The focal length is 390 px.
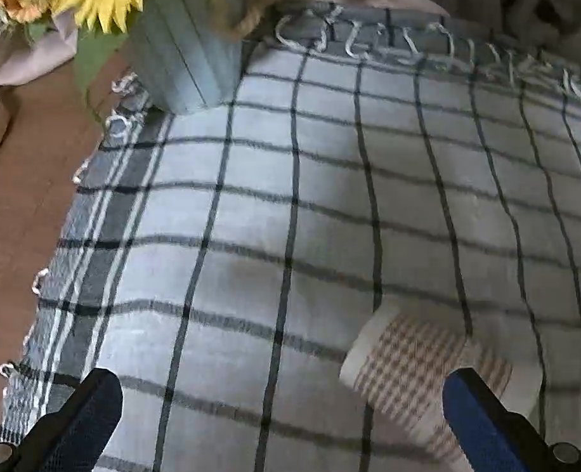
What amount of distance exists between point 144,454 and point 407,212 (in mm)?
247

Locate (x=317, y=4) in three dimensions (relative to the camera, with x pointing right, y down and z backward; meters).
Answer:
(0.031, -0.259, -0.380)

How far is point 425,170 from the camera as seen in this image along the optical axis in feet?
1.009

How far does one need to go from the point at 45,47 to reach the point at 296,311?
52.5cm

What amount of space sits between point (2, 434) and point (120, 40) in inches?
10.86

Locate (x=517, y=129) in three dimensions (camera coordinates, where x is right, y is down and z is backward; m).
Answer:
(0.231, -0.112, -0.340)

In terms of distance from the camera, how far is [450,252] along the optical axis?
10.44 inches

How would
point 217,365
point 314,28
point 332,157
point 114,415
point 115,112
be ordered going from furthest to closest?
point 314,28 > point 115,112 > point 332,157 > point 217,365 > point 114,415

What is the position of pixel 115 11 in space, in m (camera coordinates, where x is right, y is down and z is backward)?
(-0.099, -0.131, -0.182)

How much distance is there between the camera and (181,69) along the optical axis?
1.011 feet

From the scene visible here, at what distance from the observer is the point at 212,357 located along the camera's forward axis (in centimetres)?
22.7

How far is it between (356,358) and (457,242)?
136 millimetres

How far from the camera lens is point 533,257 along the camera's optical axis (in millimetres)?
261

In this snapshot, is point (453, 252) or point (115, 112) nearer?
point (453, 252)

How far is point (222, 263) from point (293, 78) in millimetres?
222

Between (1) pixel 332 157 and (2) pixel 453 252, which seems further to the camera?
(1) pixel 332 157

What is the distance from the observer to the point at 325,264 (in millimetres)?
262

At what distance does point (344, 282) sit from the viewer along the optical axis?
0.254m

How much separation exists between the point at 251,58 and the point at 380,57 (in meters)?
0.143

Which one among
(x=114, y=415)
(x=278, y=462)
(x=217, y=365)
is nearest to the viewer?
(x=114, y=415)

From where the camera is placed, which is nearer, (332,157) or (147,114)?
(332,157)

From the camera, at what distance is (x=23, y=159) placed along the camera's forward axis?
350 millimetres

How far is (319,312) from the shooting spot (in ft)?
0.794
